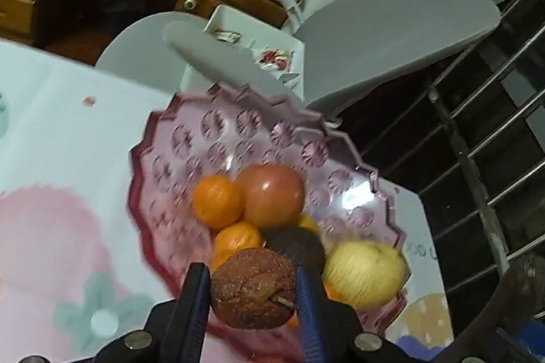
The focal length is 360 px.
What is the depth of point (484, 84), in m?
0.603
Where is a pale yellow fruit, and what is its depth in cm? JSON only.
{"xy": [365, 268], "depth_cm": 25.5}
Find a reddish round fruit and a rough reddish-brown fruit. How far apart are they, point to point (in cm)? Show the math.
Reddish round fruit: at (271, 195), depth: about 30.2 cm
Rough reddish-brown fruit: at (253, 289), depth: about 11.0 cm
Gap across the image: about 3.0 cm
Depth gap = 30.2 - 11.0 = 19.2 cm
Distance = sqrt(gap across the image^2 + depth gap^2) = sqrt(3.0^2 + 19.2^2) = 19.4 cm
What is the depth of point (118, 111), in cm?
34.6
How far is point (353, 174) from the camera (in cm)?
38.0
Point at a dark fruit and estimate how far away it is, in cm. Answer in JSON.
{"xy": [296, 247], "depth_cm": 28.6}
